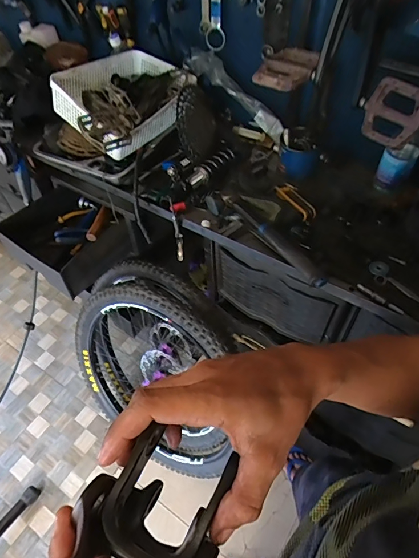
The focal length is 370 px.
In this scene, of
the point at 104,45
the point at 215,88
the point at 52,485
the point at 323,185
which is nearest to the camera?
the point at 323,185

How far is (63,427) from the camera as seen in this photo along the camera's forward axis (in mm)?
1415

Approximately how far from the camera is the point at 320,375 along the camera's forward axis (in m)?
0.28

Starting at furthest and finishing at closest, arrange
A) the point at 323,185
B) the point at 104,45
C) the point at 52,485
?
1. the point at 52,485
2. the point at 104,45
3. the point at 323,185

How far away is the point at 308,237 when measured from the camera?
0.81 metres

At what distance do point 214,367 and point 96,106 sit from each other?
85.6 centimetres

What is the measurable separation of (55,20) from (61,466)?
154.9cm

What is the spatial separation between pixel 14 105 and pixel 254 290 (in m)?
0.93

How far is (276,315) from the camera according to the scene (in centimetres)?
93.2

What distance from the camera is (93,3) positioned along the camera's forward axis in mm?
1099

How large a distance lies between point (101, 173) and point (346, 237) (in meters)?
0.58

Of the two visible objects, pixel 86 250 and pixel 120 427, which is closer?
pixel 120 427

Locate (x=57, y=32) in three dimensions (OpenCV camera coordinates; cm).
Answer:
(-52.0, -84.2, 125.1)

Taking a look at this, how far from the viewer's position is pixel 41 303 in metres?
1.77

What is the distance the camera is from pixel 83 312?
1192 mm

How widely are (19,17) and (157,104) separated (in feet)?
2.46

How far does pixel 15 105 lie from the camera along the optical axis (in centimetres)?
112.2

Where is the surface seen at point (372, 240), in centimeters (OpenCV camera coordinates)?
(36.5, -8.6, 81.9)

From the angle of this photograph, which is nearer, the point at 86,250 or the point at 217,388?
the point at 217,388

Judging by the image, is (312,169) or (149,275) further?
(149,275)

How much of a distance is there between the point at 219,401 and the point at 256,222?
63.9 centimetres

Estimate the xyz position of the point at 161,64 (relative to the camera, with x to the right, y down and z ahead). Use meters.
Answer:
(-0.137, -0.608, 1.038)

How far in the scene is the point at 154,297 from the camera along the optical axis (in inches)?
39.38
